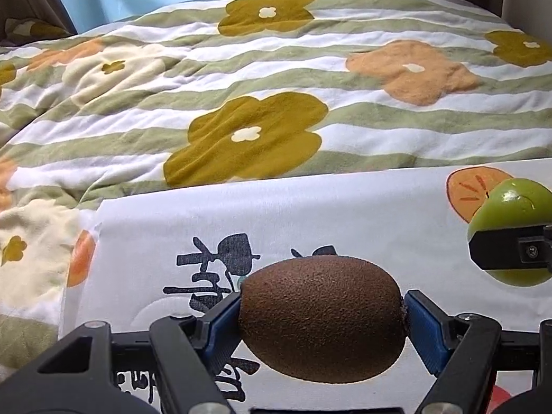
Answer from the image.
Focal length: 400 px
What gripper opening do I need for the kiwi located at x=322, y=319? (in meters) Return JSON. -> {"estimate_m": 0.055}
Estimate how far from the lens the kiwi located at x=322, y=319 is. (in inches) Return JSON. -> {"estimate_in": 4.7}
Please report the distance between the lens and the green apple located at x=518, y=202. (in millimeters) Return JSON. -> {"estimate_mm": 170}
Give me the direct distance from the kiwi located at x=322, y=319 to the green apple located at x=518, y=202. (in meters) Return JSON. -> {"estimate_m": 0.111}
